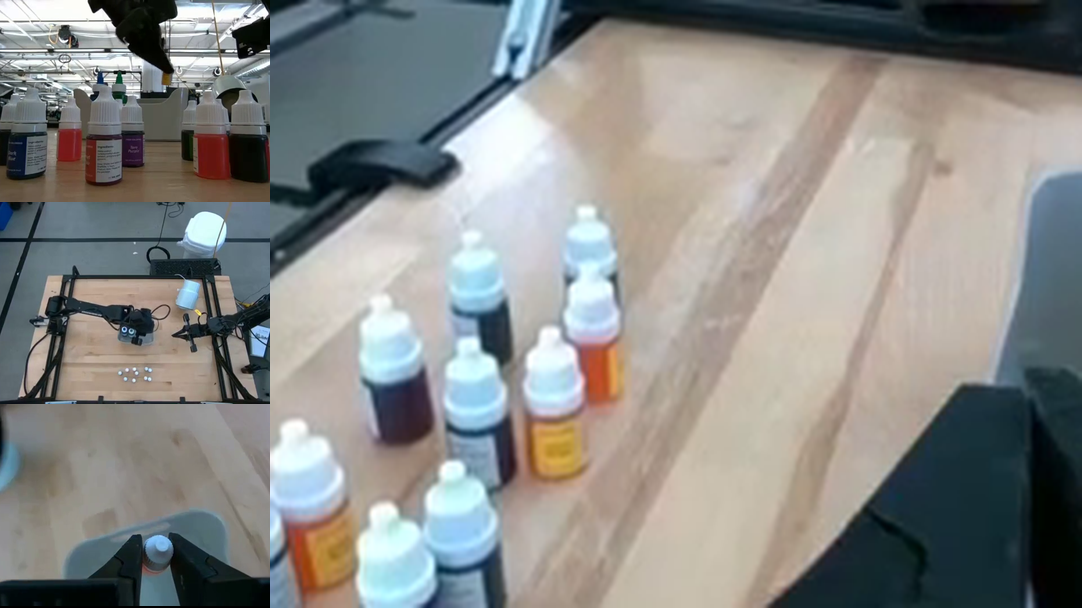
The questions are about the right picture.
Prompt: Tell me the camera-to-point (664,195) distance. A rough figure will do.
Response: The depth is 53 cm.

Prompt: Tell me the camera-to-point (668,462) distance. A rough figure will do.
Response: The depth is 38 cm.

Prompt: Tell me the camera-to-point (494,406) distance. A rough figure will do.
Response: The depth is 36 cm.

